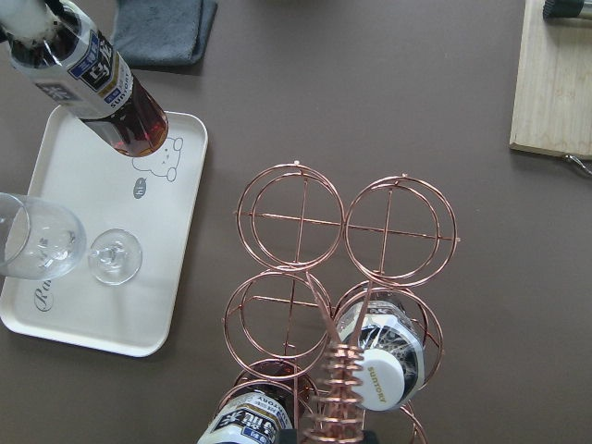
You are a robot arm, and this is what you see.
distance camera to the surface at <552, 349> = 48 centimeters
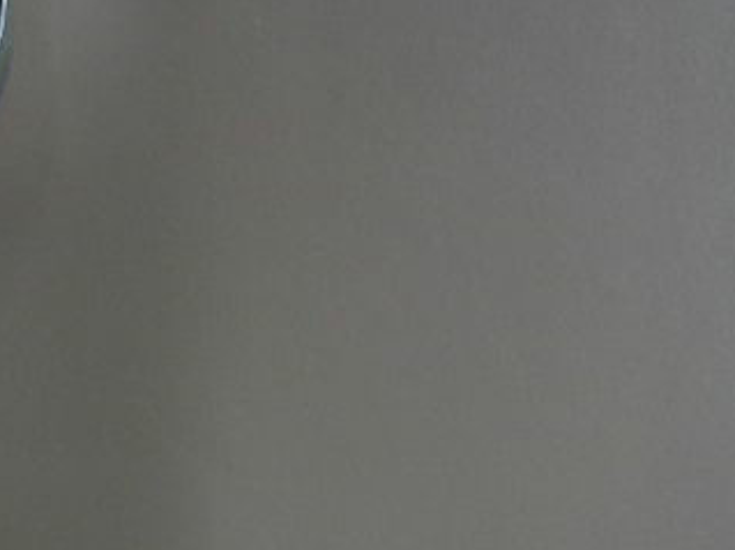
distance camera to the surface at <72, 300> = 34 centimeters
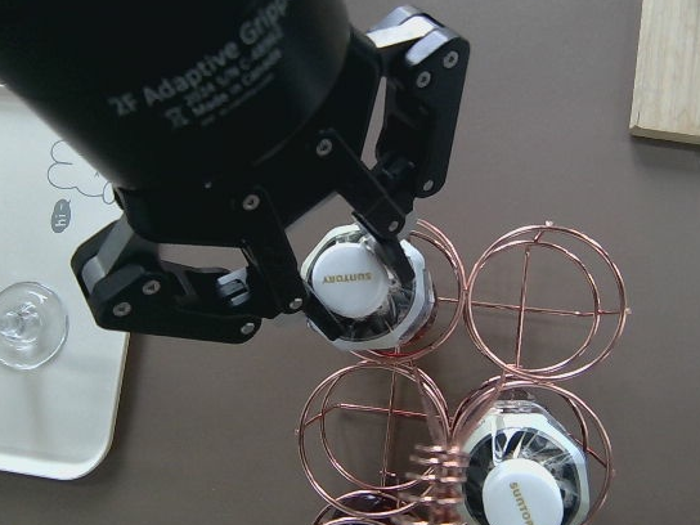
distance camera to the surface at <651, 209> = 46 centimeters
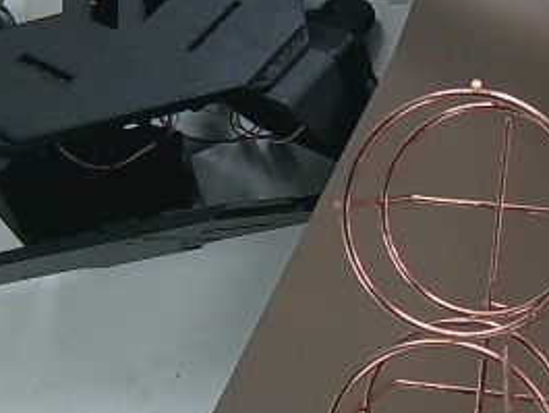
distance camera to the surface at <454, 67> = 63 centimeters
